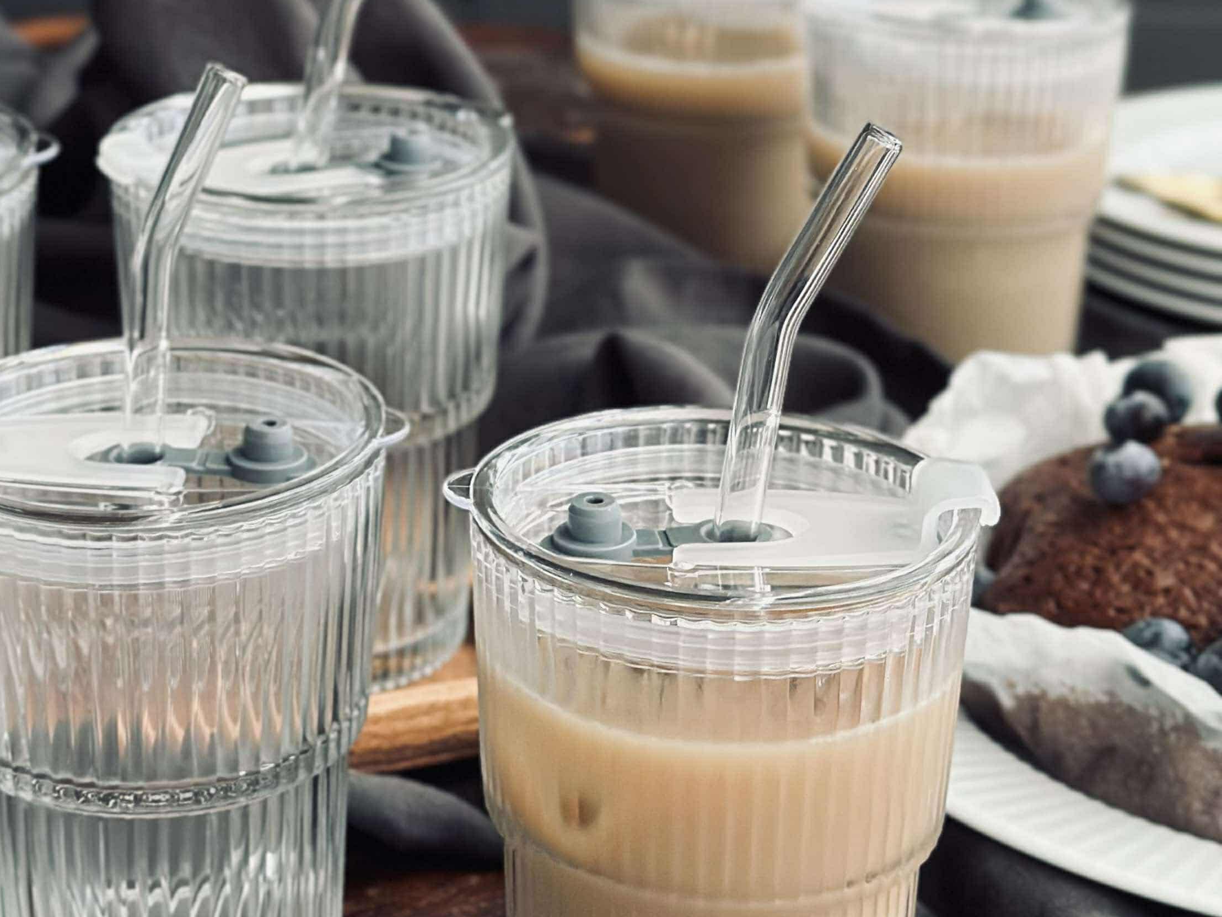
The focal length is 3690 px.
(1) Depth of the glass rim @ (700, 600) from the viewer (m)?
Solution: Roughly 0.626 metres from the viewpoint.
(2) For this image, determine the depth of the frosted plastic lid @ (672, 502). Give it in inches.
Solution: Somewhere near 26.9 inches.
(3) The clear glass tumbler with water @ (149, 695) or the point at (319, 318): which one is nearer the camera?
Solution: The clear glass tumbler with water @ (149, 695), by the look of it.
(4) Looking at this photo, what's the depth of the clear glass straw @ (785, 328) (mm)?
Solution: Roughly 666 millimetres from the viewpoint.
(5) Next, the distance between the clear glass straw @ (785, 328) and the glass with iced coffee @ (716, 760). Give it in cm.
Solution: They're about 8.0 centimetres apart.
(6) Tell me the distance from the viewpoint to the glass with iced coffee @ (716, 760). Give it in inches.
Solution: The depth is 25.0 inches.
